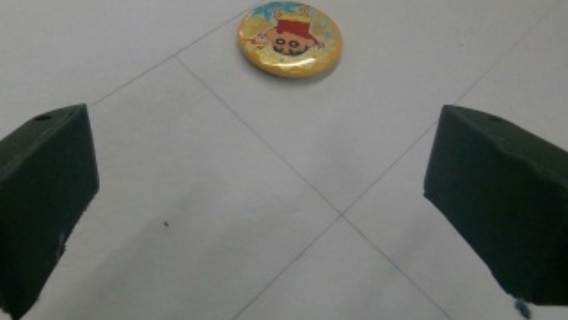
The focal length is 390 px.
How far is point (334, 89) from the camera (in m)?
0.16
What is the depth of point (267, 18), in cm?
16.3
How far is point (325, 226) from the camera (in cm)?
13.0
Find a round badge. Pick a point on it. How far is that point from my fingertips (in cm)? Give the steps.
Where the fingertips would meet: pixel (253, 143), depth ~ 10.8 cm
Round badge: pixel (290, 34), depth ~ 16.0 cm
Forward = object depth - fingertip depth = 16.0 - 10.8 = 5.2 cm
Right of the fingertips ~ 1.8 cm
Down from the fingertips ~ -4.7 cm
Distance = sqrt(forward**2 + right**2 + down**2) = sqrt(5.2**2 + 1.8**2 + (-4.7)**2) = 7.2 cm
